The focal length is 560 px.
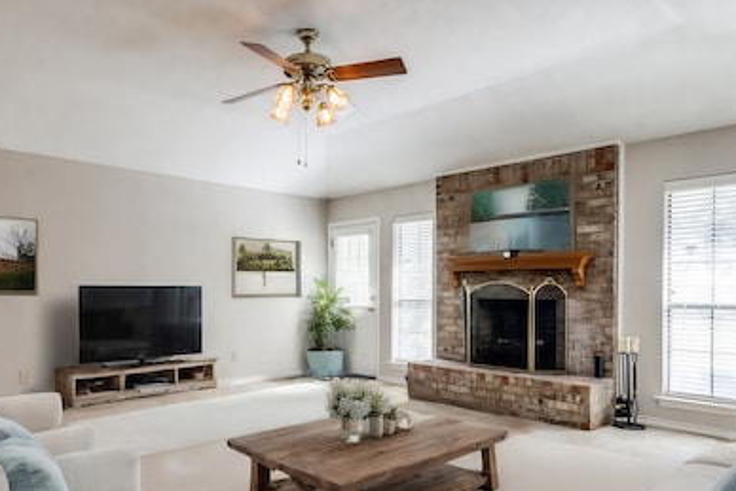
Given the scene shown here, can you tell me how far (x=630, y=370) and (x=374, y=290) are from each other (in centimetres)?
327

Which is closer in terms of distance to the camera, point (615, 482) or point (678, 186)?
point (615, 482)

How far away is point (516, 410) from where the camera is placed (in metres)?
5.47

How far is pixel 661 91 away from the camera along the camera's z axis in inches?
189

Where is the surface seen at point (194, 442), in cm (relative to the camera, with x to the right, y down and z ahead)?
(-139, 158, 422)

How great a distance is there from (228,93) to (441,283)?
10.7 feet

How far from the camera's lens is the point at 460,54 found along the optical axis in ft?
14.3

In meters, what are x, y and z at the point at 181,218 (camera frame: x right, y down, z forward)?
(-2.25, -0.31, 6.55)

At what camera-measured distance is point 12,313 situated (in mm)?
5124

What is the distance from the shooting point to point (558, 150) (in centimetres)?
586

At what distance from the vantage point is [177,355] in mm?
6101

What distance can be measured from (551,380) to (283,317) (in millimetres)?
3639

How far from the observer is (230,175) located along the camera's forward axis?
6.84m

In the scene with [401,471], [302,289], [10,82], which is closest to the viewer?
[401,471]

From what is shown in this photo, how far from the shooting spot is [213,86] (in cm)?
475

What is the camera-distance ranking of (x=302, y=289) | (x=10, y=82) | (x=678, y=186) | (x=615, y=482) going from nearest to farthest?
(x=615, y=482) < (x=10, y=82) < (x=678, y=186) < (x=302, y=289)

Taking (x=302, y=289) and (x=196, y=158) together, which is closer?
(x=196, y=158)

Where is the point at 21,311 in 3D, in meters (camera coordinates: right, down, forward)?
(-3.45, 0.66, 5.19)

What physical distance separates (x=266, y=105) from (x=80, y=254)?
252 cm

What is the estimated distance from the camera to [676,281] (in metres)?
5.26

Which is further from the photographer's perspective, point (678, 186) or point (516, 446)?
point (678, 186)

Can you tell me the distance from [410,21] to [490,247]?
303cm

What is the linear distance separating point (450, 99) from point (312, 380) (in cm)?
395
